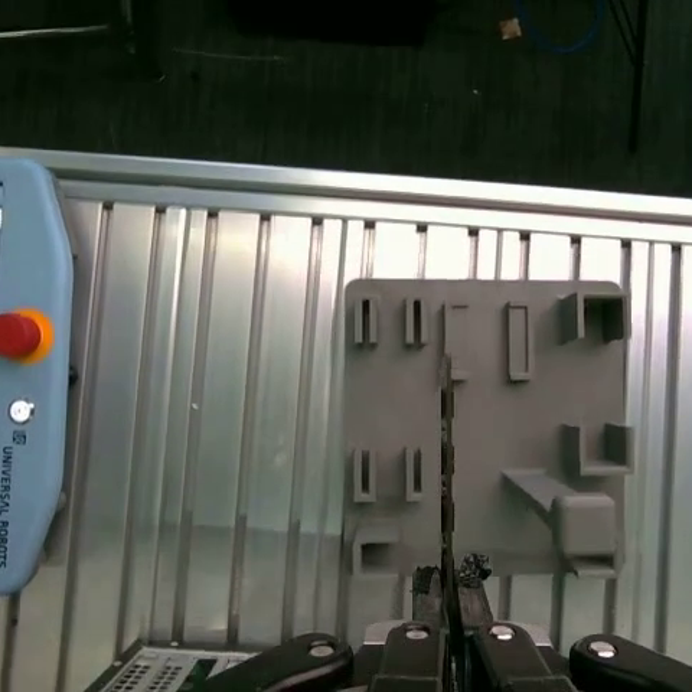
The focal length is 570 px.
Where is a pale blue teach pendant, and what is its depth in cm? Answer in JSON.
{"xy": [2, 476], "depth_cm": 37.5}
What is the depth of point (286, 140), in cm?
125.1
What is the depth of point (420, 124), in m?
1.26
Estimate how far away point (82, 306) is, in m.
0.42
